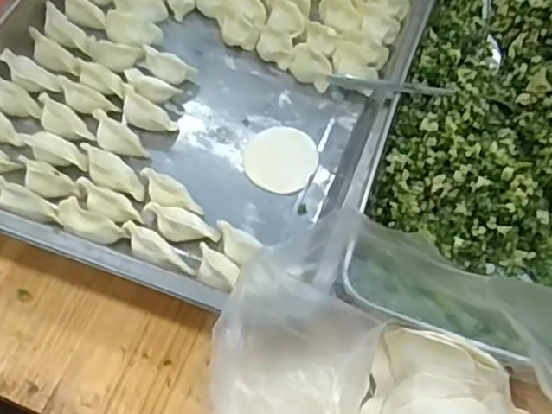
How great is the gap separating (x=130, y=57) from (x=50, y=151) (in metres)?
0.107

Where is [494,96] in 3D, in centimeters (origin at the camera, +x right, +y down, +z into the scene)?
(17.9, -9.1, 54.7)

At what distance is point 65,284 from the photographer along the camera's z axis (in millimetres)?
472

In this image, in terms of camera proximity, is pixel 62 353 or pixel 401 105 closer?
pixel 62 353

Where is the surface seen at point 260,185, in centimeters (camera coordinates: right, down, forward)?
(-1.2, -1.7, 51.4)

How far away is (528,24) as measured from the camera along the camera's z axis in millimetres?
564

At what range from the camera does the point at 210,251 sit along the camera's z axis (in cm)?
46.0

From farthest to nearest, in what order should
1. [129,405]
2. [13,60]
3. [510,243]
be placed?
[13,60] → [510,243] → [129,405]

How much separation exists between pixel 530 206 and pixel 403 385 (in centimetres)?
16.5

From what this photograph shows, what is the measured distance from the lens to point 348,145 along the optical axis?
0.528m

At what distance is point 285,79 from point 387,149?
5.00 inches

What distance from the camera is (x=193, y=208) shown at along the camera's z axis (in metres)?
0.487

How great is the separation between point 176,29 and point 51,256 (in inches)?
9.19

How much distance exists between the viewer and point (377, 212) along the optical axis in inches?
19.07

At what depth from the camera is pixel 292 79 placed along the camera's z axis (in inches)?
22.39

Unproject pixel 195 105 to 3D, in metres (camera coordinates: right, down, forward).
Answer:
(-0.067, -0.085, 0.558)

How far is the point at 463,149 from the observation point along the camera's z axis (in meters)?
0.498

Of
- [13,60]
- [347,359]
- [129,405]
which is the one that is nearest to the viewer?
[347,359]

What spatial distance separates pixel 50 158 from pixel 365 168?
0.777 ft

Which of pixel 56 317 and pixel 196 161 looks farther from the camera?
pixel 196 161

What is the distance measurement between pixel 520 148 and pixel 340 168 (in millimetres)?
139

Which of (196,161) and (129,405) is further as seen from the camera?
(196,161)

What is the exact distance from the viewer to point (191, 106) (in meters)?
0.563
